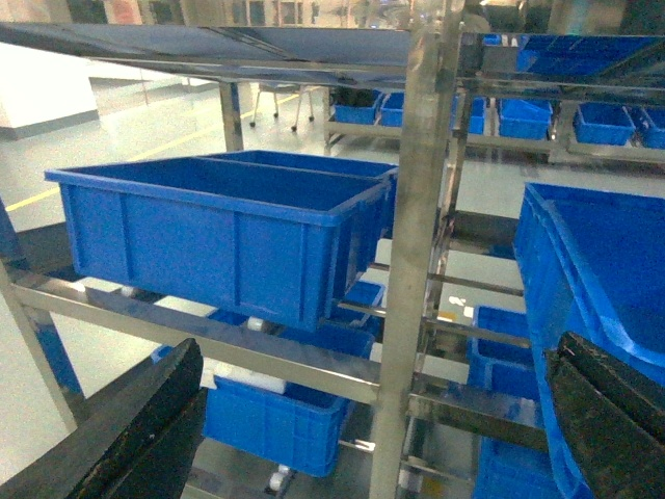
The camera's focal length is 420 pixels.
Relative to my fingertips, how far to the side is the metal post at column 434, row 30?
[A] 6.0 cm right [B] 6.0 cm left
A
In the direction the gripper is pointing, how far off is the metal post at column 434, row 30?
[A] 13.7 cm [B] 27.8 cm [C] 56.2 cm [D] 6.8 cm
B
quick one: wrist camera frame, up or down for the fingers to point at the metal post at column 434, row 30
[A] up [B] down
A
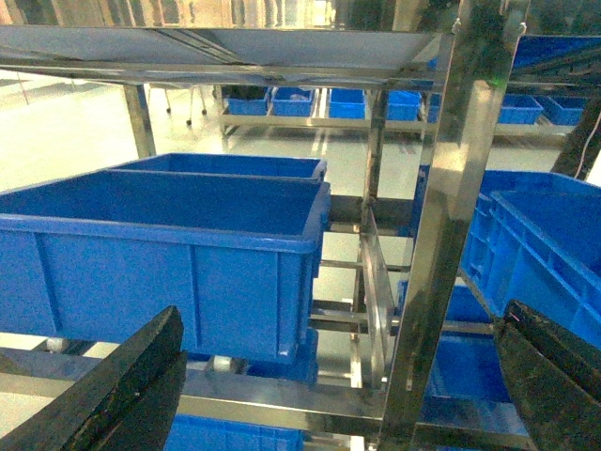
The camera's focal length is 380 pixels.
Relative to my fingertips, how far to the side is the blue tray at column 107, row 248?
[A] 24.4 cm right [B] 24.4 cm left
B
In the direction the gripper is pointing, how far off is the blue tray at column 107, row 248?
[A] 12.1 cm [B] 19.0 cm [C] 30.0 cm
C
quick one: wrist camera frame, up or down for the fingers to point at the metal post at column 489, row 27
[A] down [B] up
B
